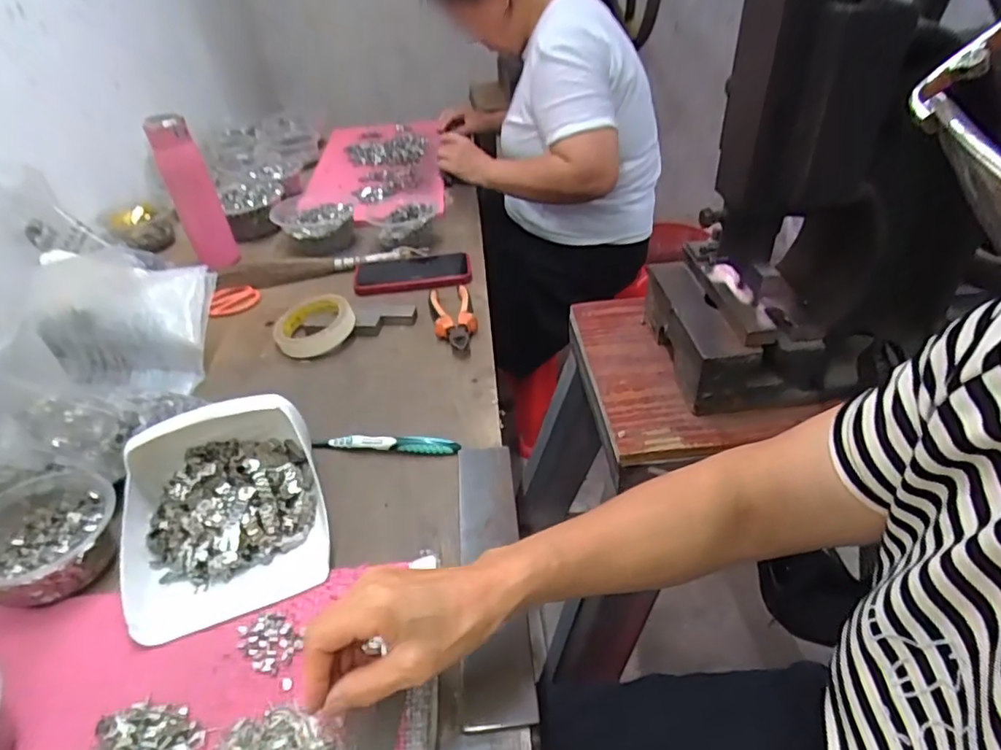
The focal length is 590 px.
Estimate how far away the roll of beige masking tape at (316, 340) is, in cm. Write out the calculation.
Opposite edges: (277, 346), (352, 309)
Actual size: about 10.6 cm
Size in pixels = sqrt((352 - 277)^2 + (346 - 309)^2) = 84 px
Distance = focal length * actual size / size in pixels = 590 * 10.6 / 84 = 74.5 cm
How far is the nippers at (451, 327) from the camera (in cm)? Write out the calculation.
Opposite edges: (457, 286), (469, 345)
Actual size: about 7.7 cm
Size in pixels = sqrt((469 - 457)^2 + (345 - 286)^2) = 60 px
Distance = focal length * actual size / size in pixels = 590 * 7.7 / 60 = 75.7 cm
